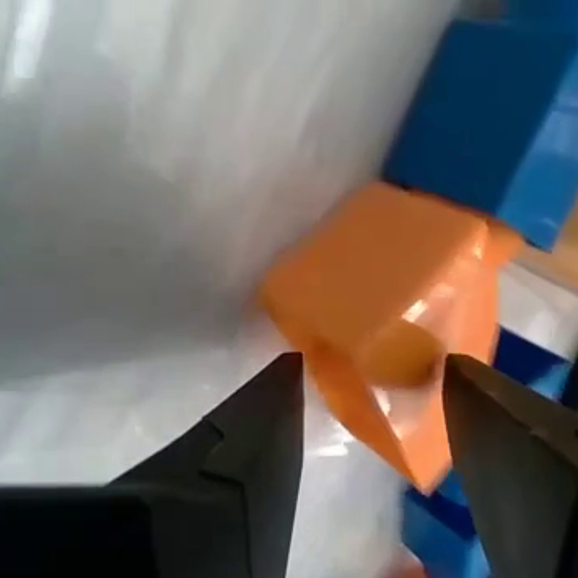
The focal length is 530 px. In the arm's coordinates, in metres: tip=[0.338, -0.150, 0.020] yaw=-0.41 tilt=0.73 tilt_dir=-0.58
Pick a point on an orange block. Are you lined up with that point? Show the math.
Orange block: pixel (391, 318)
Going straight down, the gripper lands at: (366, 382)
Error right in the picture ≈ -0.003 m
Error up in the picture ≈ 0.020 m
Picture right, in the arm's axes = (cos(yaw), sin(yaw)) = (cos(-0.41), sin(-0.41)) = (0.917, -0.399)
Picture up, in the arm's axes = (-sin(yaw), cos(yaw)) = (0.399, 0.917)
Move = error right * picture right + error up * picture up = -0.003 * (0.917, -0.399) + 0.020 * (0.399, 0.917) = (0.005, 0.020) m
Goal = tip + move = (0.338, -0.150) + (0.005, 0.020) = (0.343, -0.130) m
Length of the move = sqrt(0.005^2 + 0.020^2) = 0.021 m
Lined up (within 0.02 m)? 0.021 >= 0.02, so no
